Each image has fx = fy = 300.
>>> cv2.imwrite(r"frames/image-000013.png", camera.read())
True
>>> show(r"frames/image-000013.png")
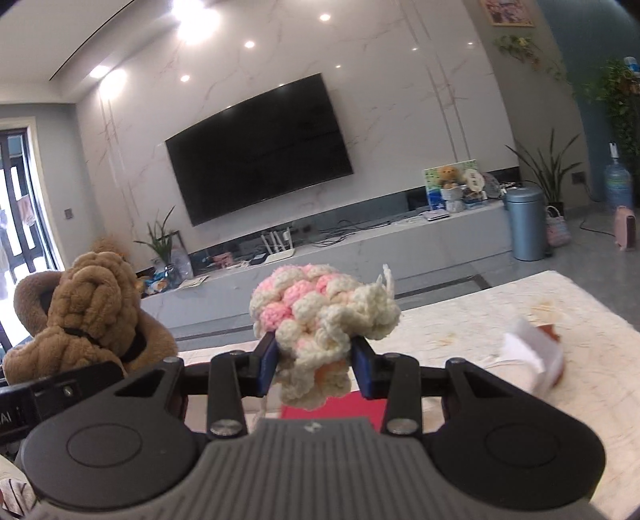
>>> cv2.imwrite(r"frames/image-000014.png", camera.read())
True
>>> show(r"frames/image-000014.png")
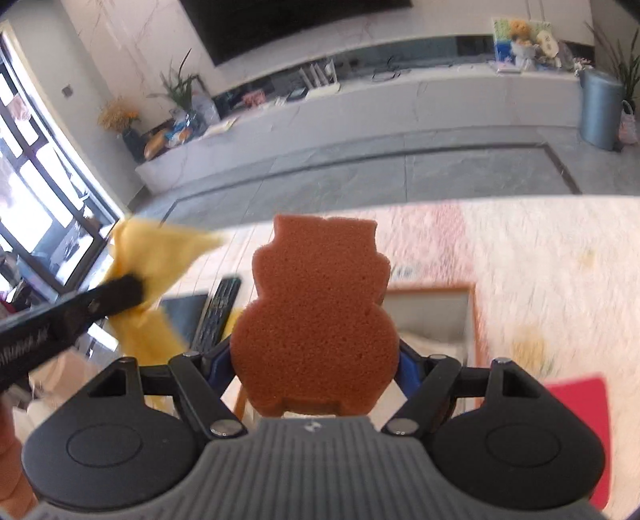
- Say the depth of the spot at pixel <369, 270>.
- 0.4 ft
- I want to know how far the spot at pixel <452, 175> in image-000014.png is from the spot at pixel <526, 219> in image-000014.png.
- 2.7 ft
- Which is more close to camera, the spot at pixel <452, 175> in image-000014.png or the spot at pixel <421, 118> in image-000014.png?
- The spot at pixel <452, 175> in image-000014.png
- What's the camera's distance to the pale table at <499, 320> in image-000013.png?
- 1.6 ft
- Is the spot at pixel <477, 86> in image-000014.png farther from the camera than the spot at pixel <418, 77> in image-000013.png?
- No
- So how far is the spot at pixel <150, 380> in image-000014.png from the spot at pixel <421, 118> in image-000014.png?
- 5.2 ft
